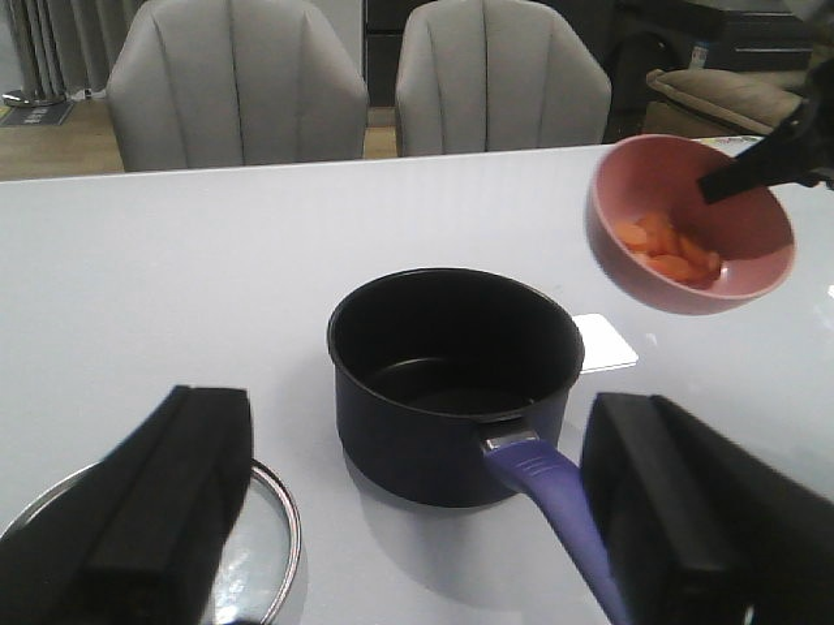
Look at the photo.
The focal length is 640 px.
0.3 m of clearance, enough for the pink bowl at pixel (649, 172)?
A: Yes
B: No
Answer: A
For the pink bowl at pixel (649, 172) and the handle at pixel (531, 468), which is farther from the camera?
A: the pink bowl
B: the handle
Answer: A
